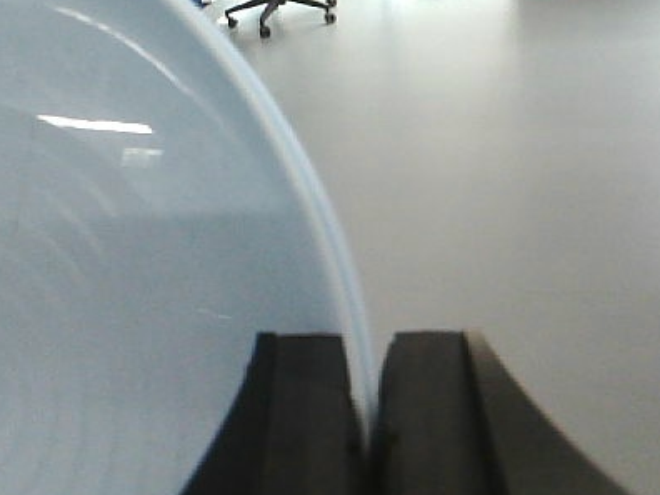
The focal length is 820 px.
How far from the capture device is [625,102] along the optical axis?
8.928ft

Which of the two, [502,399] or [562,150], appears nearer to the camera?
[502,399]

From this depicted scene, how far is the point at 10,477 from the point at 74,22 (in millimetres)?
90

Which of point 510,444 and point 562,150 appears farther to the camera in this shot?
point 562,150

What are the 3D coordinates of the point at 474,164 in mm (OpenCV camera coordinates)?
(441, -254, 2497)

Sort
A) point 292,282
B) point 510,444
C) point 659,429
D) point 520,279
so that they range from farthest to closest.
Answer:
point 520,279 → point 659,429 → point 292,282 → point 510,444

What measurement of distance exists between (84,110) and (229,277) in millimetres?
43

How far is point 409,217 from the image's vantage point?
7.436 feet

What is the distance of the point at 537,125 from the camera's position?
2673 millimetres

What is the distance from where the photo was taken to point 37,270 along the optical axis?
0.168 meters

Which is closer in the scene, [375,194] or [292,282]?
[292,282]

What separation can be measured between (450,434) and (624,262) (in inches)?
75.71

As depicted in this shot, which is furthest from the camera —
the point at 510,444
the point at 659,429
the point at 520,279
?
the point at 520,279

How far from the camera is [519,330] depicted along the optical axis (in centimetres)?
174.9

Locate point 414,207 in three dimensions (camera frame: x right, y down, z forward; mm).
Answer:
(237, -112, 2311)

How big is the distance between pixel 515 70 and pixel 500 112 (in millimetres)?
442

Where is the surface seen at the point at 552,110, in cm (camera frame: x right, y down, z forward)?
(76.0, -46.6, 276.6)

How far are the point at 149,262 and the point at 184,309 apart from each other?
0.011 metres

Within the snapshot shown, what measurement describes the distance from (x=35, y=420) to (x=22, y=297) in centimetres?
2.5

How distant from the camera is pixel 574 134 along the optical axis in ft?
8.438

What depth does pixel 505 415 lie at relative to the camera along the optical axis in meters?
0.094

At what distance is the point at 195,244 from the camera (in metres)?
0.155

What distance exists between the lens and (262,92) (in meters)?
0.141
